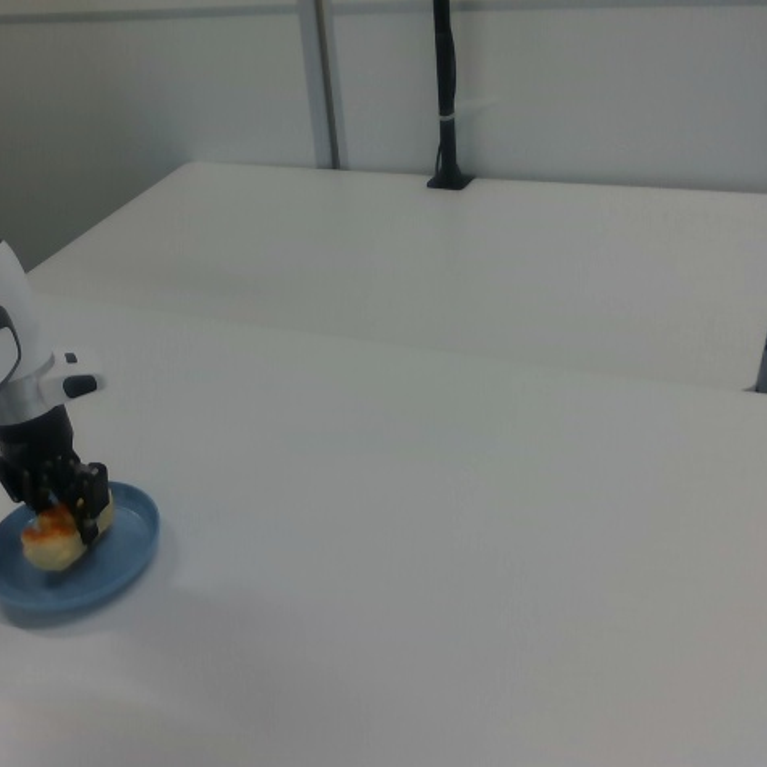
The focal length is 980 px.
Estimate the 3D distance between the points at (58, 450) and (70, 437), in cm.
2.1
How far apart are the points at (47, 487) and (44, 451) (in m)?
0.07
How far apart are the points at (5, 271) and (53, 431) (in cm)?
17.7
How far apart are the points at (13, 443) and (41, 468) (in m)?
0.06
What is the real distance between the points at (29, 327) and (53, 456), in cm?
14.3
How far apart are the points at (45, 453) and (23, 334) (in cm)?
13.4
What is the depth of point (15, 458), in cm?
98.7
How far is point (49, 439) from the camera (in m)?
0.98
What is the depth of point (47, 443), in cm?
98.3
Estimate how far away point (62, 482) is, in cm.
102.1
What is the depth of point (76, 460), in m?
1.02
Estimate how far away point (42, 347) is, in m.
0.95
